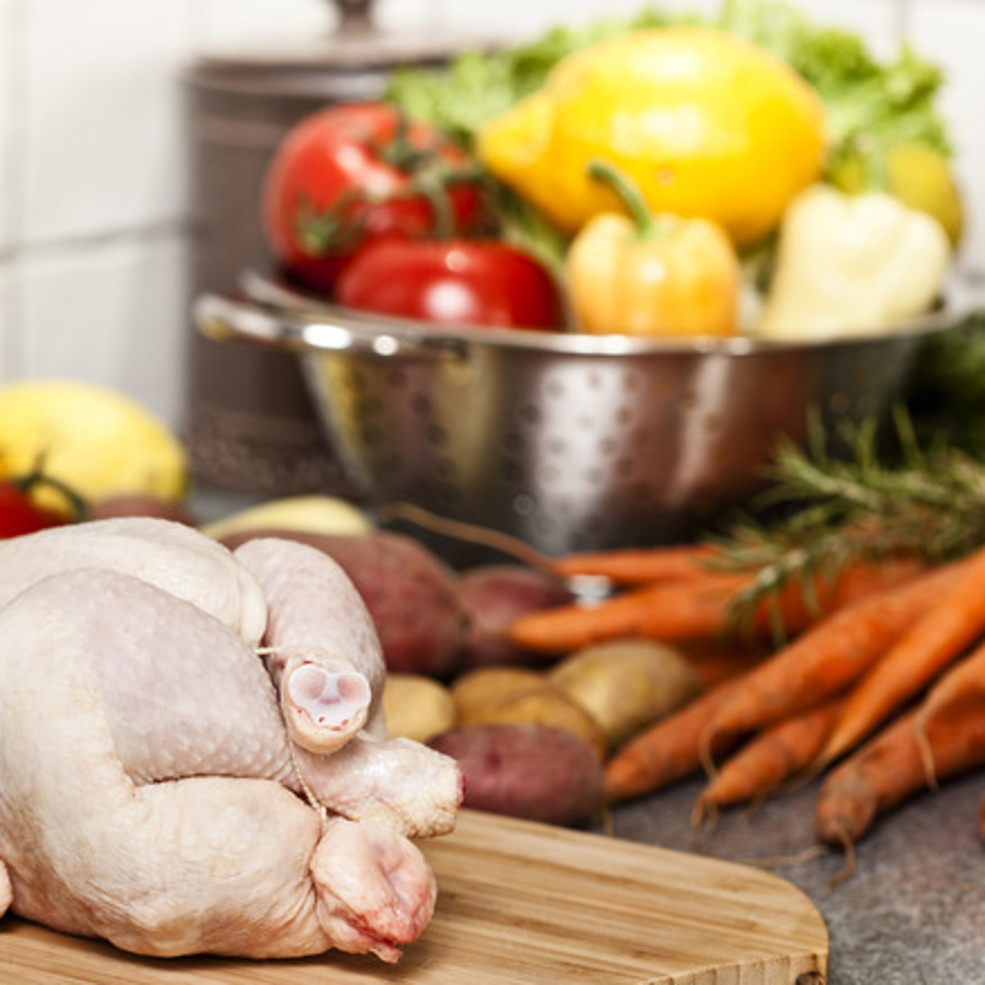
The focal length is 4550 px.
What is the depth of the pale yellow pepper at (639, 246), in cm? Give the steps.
Endpoints: (600, 159), (600, 333)
True size ≈ 6.1 cm
Size in the image = 333 − 159 = 174 px
Distance = focal length × true size ÷ size in the image = 4550 × 6.1 ÷ 174 = 159.5 cm
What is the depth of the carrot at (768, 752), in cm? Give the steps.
Endpoints: (696, 813), (840, 707)
True size ≈ 5.8 cm
Size in the image = √((840 − 696)² + (813 − 707)²) = 179 px
Distance = focal length × true size ÷ size in the image = 4550 × 5.8 ÷ 179 = 147.4 cm
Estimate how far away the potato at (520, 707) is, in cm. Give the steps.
Endpoints: (451, 693), (599, 724)
True size ≈ 4.9 cm
Size in the image = √((599 − 451)² + (724 − 693)²) = 151 px
Distance = focal length × true size ÷ size in the image = 4550 × 4.9 ÷ 151 = 147.6 cm
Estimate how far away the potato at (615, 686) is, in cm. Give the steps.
Endpoints: (549, 674), (700, 687)
True size ≈ 5.0 cm
Size in the image = √((700 − 549)² + (687 − 674)²) = 152 px
Distance = focal length × true size ÷ size in the image = 4550 × 5.0 ÷ 152 = 149.7 cm
